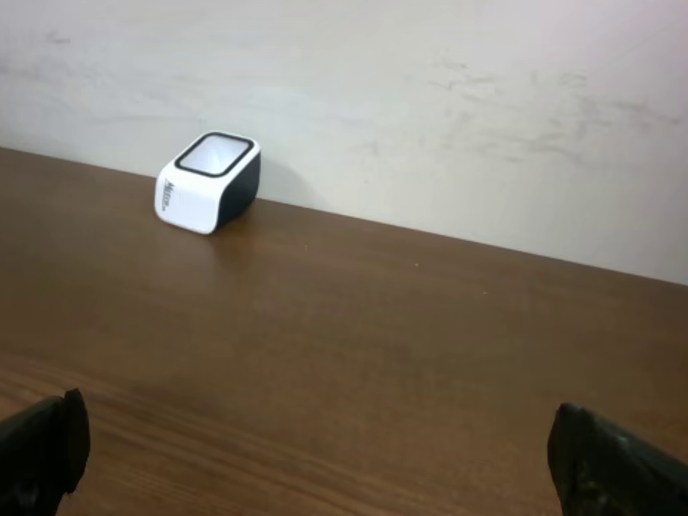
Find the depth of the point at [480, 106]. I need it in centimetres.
56.1cm.
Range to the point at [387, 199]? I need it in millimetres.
Close to 629mm.
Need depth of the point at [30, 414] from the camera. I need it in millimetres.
Depth: 76mm.
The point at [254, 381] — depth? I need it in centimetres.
Depth: 34.6cm.
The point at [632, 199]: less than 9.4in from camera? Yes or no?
No
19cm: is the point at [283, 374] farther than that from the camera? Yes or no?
Yes
